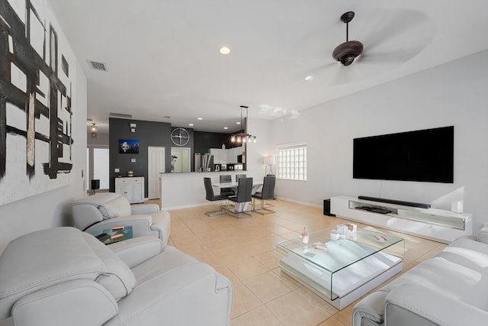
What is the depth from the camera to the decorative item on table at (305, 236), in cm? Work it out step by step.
Edge pixels: (305, 227), (305, 243)
Actual span across the view ≈ 19.9 cm
Apparent span = 243 - 227 = 16 px
Focal length ≈ 190 px
Depth = focal length * actual span / apparent span = 190 * 19.9 / 16 = 236.3 cm
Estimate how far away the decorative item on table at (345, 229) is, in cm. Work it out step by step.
Edge pixels: (336, 230), (357, 227)
Actual span across the view ≈ 28.6 cm
Apparent span = sqrt((357 - 336)^2 + (230 - 227)^2) = 21 px
Depth = focal length * actual span / apparent span = 190 * 28.6 / 21 = 258.8 cm
